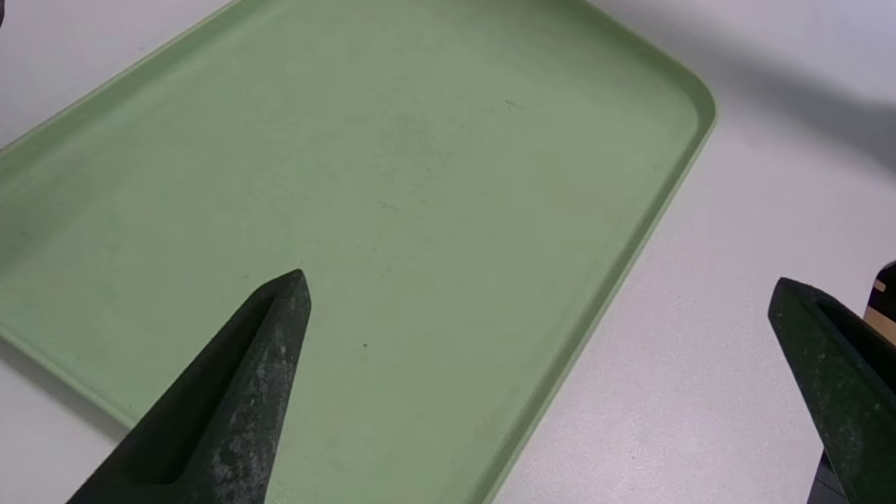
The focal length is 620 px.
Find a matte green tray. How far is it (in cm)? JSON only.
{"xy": [408, 132], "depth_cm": 35.0}
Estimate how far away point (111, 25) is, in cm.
33.5
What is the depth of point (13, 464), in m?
0.238
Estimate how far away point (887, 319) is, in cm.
52.1
